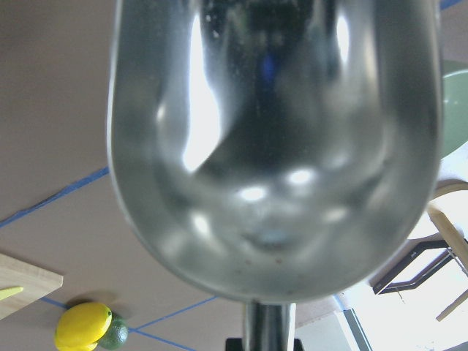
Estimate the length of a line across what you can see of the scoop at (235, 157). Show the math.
True span ~ 13.2 cm
Edge pixels: (109, 157), (439, 157)
Span in pixels = 439 - 109 = 330 px
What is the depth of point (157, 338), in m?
0.766
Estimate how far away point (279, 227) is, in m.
0.114
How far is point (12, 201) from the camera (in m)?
0.365
